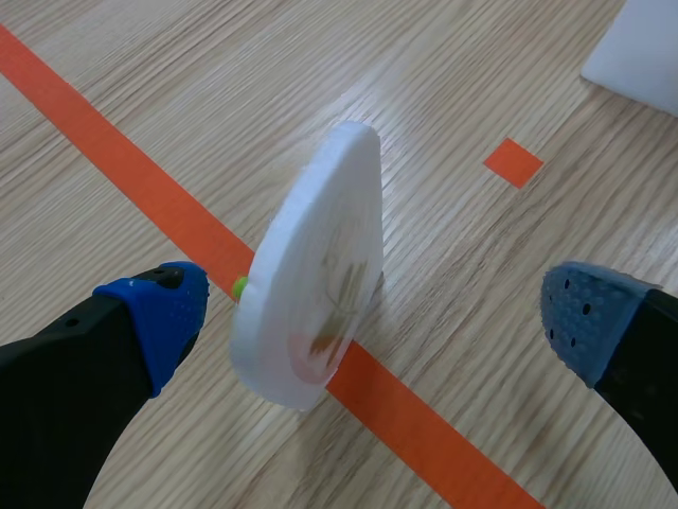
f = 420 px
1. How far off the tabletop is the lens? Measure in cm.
The camera is 15.7 cm above the tabletop.
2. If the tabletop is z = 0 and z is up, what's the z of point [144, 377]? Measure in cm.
Relative to the tabletop, the height of point [144, 377] is 6.6 cm.
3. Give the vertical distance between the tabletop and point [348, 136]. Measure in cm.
Measured up from the tabletop, point [348, 136] is at 8.9 cm.
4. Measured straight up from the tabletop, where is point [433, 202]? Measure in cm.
Point [433, 202] is 0.0 cm above the tabletop.
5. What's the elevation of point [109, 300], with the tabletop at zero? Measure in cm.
Point [109, 300] is 8.1 cm above the tabletop.
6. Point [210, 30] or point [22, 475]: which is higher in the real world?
Of point [210, 30] and point [22, 475], point [22, 475] is higher.
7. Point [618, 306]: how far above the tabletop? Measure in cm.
Point [618, 306] is 7.4 cm above the tabletop.
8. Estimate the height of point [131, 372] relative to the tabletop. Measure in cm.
Measured up from the tabletop, point [131, 372] is at 7.2 cm.
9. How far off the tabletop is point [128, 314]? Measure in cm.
Relative to the tabletop, the height of point [128, 314] is 7.8 cm.
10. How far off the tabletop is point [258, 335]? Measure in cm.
Measured up from the tabletop, point [258, 335] is at 8.9 cm.
